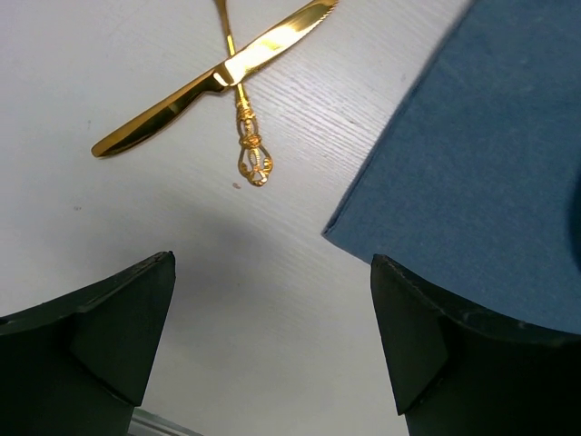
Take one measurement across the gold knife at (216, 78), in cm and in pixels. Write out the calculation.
Real size ≈ 1.7 cm
Endpoints: (210, 70), (224, 90)
Apparent size = sqrt((224 - 210)^2 + (90 - 70)^2) = 24 px
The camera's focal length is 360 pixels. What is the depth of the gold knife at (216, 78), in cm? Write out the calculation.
Distance from the camera = focal length * real size / apparent size = 360 * 1.7 / 24 = 25.5 cm
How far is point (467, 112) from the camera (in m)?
0.277
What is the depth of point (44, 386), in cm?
7.1
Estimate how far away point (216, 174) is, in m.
0.272
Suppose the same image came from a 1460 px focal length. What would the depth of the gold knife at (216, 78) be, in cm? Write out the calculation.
Distance from the camera = focal length * real size / apparent size = 1460 * 1.7 / 24 = 103.4 cm
